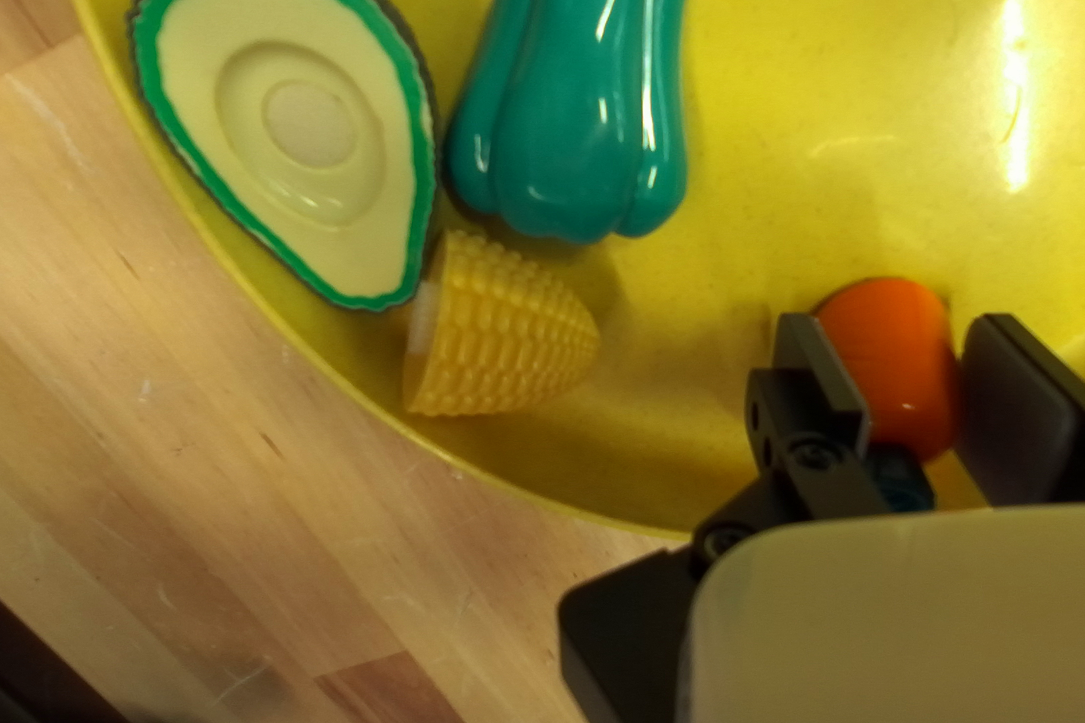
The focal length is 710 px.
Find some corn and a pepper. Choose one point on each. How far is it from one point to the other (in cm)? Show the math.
Corn: at (501, 336), depth ≈ 13.5 cm
Pepper: at (574, 126), depth ≈ 12.4 cm
Gap across the image ≈ 3.9 cm
Depth gap = 13.5 - 12.4 = 1.1 cm
Distance = √(gap across the image² + depth gap²) = √(3.9² + 1.1²) = 4.1 cm
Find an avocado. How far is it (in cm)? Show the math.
Position in the image: (218, 148)
Edge pixels: (182, 155), (432, 155)
Span in pixels = 432 - 182 = 250 px
Actual span ≈ 4.4 cm
Distance from the camera = focal length · actual span / span in pixels = 710 · 4.4 / 250 = 12.5 cm
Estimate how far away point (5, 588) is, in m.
0.213
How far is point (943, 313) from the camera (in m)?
0.157
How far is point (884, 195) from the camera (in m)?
0.152
